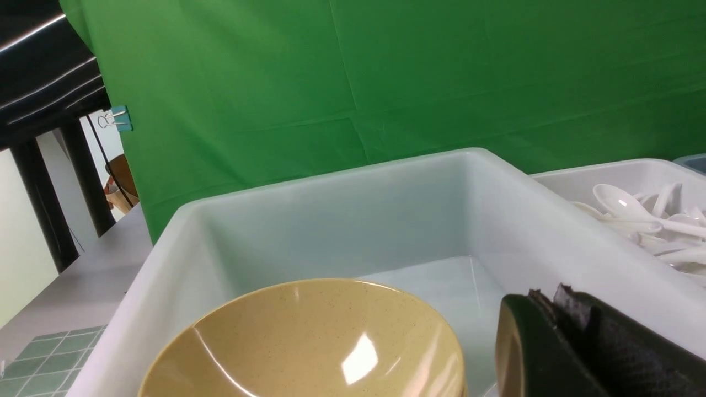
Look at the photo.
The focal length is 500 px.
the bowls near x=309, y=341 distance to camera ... 43 cm
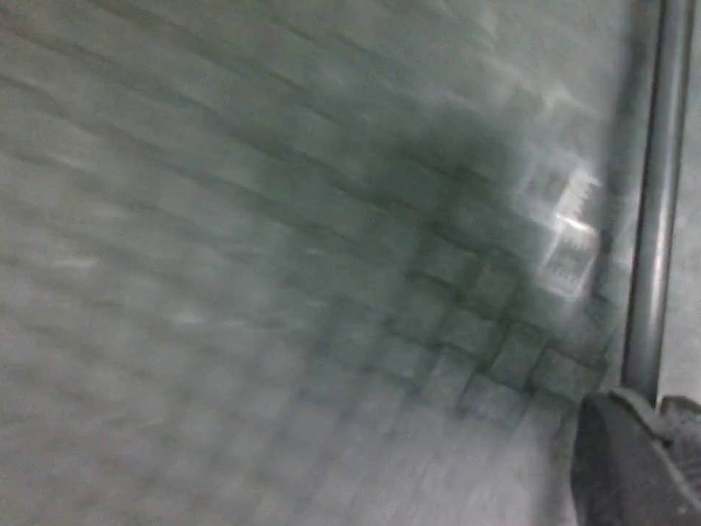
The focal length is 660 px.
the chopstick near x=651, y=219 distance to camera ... 11 cm
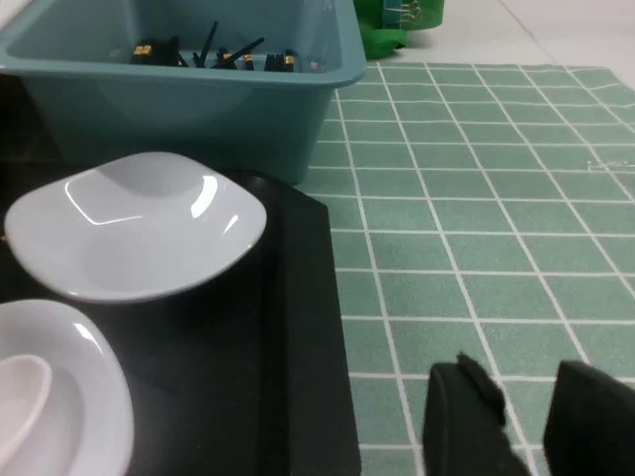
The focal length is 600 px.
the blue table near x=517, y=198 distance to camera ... 41 cm
